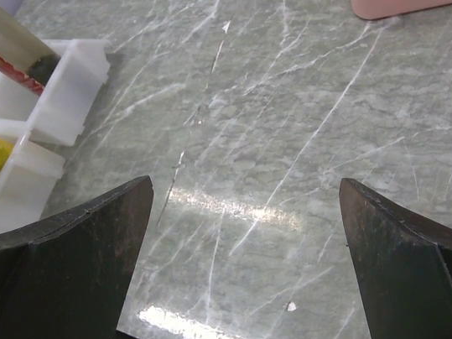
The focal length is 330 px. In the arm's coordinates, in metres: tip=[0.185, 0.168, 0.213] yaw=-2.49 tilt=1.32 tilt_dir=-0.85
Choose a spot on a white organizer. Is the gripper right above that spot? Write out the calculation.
White organizer: pixel (18, 183)
Going straight down, the gripper lands at: (312, 249)
Offset right in the image ≈ -0.345 m
Offset up in the image ≈ 0.081 m
Image right, in the arm's axes = (cos(yaw), sin(yaw)) = (cos(-2.49), sin(-2.49)) = (-0.795, -0.606)
Image up, in the arm's axes = (-sin(yaw), cos(yaw)) = (0.606, -0.795)
Move = offset right × image right + offset up × image up = -0.345 × (-0.795, -0.606) + 0.081 × (0.606, -0.795) = (0.323, 0.145) m
Target = tip + move = (0.185, 0.168) + (0.323, 0.145) = (0.508, 0.313) m
Distance to move = √(0.323² + 0.145²) = 0.354 m
Lined up (within 0.02 m)? 0.354 ≥ 0.02, so no
